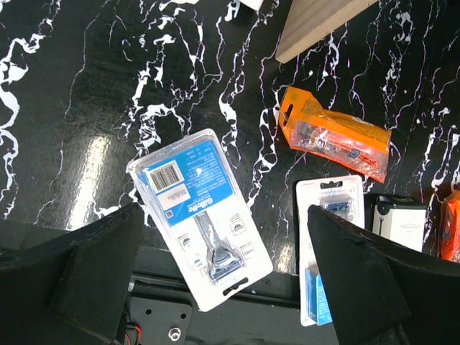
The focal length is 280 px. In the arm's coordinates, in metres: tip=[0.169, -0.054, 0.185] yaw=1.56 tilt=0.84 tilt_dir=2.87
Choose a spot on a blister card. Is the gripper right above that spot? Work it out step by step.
Blister card: pixel (184, 181)
Spot straight below the gripper: (188, 184)
Offset right in the picture ≈ -0.004 m
Offset up in the picture ≈ 0.003 m
Picture right, in the arm's axes = (cos(yaw), sin(yaw)) = (cos(1.56), sin(1.56)) = (0.011, 1.000)
Picture up, in the arm's axes = (-sin(yaw), cos(yaw)) = (-1.000, 0.011)
Move = offset right · picture right + offset up · picture up = -0.004 · (0.011, 1.000) + 0.003 · (-1.000, 0.011) = (-0.003, -0.004) m
Target = tip + move = (0.169, -0.054) + (-0.003, -0.004) = (0.166, -0.058) m
Length of the move = √((-0.003)² + (-0.004)²) = 0.005 m
Lined up (within 0.02 m)? 0.005 < 0.02, so yes
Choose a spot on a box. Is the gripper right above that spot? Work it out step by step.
Box: pixel (398, 215)
Spot straight below the gripper: (188, 184)
Offset right in the picture ≈ 0.274 m
Offset up in the picture ≈ -0.045 m
Picture right, in the arm's axes = (cos(yaw), sin(yaw)) = (cos(1.56), sin(1.56)) = (0.011, 1.000)
Picture up, in the arm's axes = (-sin(yaw), cos(yaw)) = (-1.000, 0.011)
Move = offset right · picture right + offset up · picture up = 0.274 · (0.011, 1.000) + (-0.045) · (-1.000, 0.011) = (0.048, 0.274) m
Target = tip + move = (0.169, -0.054) + (0.048, 0.274) = (0.217, 0.220) m
Length of the move = √(0.048² + 0.274²) = 0.278 m
Lined up (within 0.02 m)? 0.278 ≥ 0.02, so no
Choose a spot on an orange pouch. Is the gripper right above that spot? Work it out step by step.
Orange pouch: pixel (334, 136)
Spot straight below the gripper: (188, 184)
Offset right in the picture ≈ 0.176 m
Offset up in the picture ≈ 0.057 m
Picture right, in the arm's axes = (cos(yaw), sin(yaw)) = (cos(1.56), sin(1.56)) = (0.011, 1.000)
Picture up, in the arm's axes = (-sin(yaw), cos(yaw)) = (-1.000, 0.011)
Move = offset right · picture right + offset up · picture up = 0.176 · (0.011, 1.000) + 0.057 · (-1.000, 0.011) = (-0.055, 0.177) m
Target = tip + move = (0.169, -0.054) + (-0.055, 0.177) = (0.114, 0.123) m
Length of the move = √((-0.055)² + 0.177²) = 0.185 m
Lined up (within 0.02 m)? 0.185 ≥ 0.02, so no
